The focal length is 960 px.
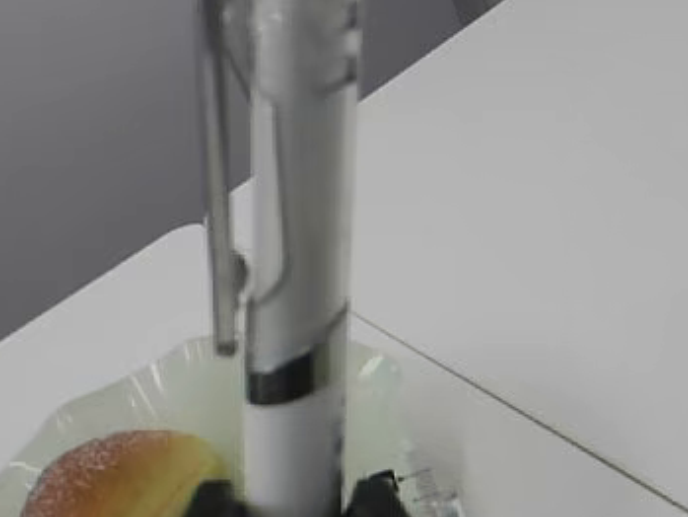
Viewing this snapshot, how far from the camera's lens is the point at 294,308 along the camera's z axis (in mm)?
94

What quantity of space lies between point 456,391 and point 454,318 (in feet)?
0.189

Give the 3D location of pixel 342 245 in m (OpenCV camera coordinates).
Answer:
(0.000, -0.001, 0.094)

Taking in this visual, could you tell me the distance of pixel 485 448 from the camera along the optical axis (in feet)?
1.299

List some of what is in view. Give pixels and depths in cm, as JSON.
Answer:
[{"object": "pen", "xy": [304, 324], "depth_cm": 9.5}]

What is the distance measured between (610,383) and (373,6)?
0.977m

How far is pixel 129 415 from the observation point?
44.7 centimetres

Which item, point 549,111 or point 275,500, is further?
point 549,111

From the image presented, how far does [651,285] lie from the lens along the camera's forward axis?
44.1 cm

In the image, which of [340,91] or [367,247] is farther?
[367,247]

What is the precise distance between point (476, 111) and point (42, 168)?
0.625 metres

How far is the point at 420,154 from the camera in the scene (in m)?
0.671

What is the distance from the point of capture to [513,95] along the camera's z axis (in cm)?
68.7

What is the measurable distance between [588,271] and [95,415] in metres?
0.245

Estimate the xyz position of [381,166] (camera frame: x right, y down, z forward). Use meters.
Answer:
(0.026, -0.064, 0.685)

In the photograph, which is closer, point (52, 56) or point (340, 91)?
point (340, 91)

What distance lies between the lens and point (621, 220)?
49.5cm

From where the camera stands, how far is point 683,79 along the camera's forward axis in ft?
1.940
